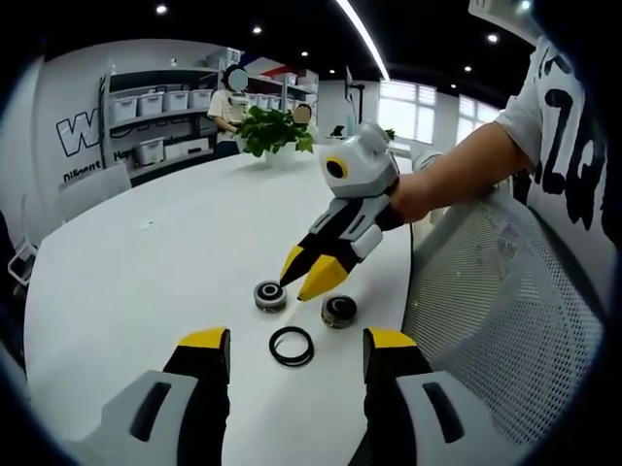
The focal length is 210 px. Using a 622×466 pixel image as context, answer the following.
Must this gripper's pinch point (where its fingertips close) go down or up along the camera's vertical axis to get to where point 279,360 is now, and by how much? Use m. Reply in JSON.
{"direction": "down", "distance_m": 0.068}

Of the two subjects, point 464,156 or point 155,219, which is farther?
point 155,219

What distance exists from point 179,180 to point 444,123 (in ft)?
18.521

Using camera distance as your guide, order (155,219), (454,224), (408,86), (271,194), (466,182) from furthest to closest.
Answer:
1. (408,86)
2. (271,194)
3. (155,219)
4. (454,224)
5. (466,182)

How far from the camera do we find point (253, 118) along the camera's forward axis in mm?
806

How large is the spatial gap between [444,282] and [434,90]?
5820 mm

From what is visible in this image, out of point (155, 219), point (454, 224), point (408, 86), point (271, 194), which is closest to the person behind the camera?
point (454, 224)

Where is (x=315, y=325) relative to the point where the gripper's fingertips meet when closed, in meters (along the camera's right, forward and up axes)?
(0.008, 0.110, -0.046)

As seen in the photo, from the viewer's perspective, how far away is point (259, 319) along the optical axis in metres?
0.229

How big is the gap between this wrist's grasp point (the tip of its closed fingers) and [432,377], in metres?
0.078

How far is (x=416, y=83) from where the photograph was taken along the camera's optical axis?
362.7 centimetres

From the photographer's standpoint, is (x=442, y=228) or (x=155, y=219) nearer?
(x=442, y=228)

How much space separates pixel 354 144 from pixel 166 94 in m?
2.312

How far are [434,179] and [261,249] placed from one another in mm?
293

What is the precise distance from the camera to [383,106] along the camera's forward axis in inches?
168.03

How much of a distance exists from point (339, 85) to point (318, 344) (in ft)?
18.916

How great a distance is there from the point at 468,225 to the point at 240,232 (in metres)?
0.417

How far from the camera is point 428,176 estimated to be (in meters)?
0.222

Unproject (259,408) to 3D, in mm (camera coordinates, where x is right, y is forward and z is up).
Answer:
(-42, 136, -157)

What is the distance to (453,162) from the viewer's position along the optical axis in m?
0.212

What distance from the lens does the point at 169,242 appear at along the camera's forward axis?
36.3 cm

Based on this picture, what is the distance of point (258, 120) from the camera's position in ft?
2.645

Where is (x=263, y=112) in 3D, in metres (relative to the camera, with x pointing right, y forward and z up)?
(-0.190, 0.805, 0.568)

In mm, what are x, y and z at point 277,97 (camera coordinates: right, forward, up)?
(-495, 3010, 2447)

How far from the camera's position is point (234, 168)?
93.8cm

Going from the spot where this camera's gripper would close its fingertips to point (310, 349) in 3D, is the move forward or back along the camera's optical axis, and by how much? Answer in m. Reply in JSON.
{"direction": "forward", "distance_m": 0.079}

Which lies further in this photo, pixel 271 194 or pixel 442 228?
pixel 271 194
